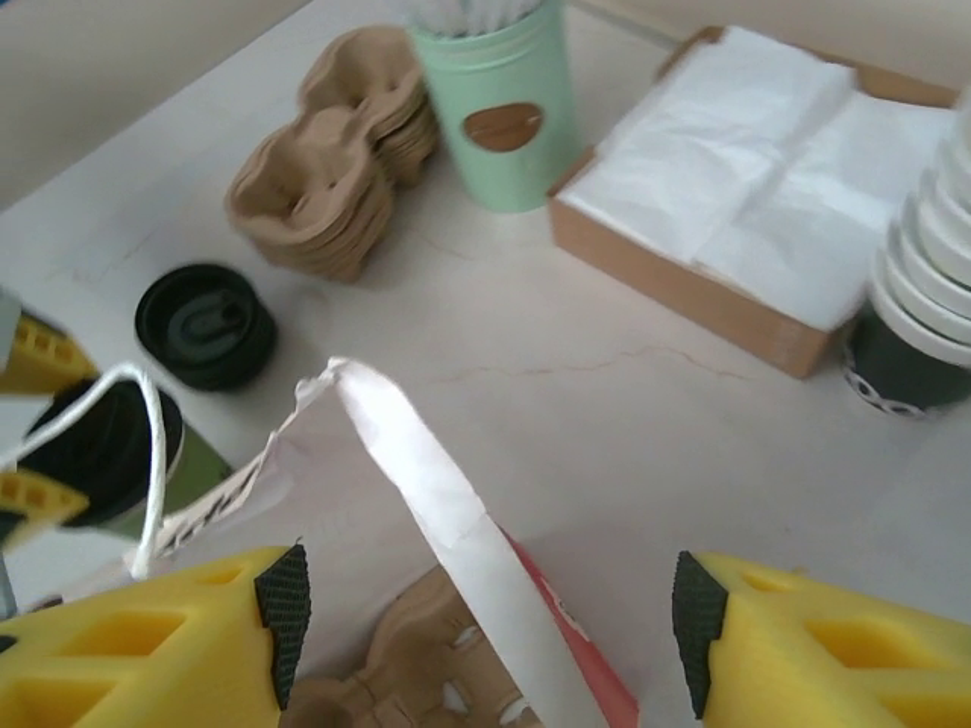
Query: Compute the distance along the gripper's forward axis from the finger tips to the mint-green cup near <501, 87>. Use cm.
Result: 36.5 cm.
Query: Checking alignment with the cardboard box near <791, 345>: does the arm go left or right?
Result: Right.
Query: Is the black lid near <204, 322> inside 30 cm of the manipulator's finger tips?
Result: No.
Query: how do i move the hand so it points straight at the mint-green cup near <501, 87>, left/right and up/down
Use cm.
Result: Right by 0.7 cm, up by 5.9 cm.
Query: How far forward must the end effector still travel before its fingertips come level with the cardboard box, in cm?
Result: 25.6 cm.
Query: The bag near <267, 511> sideways from the fingers: how far, in cm?
Result: Left by 6.1 cm.
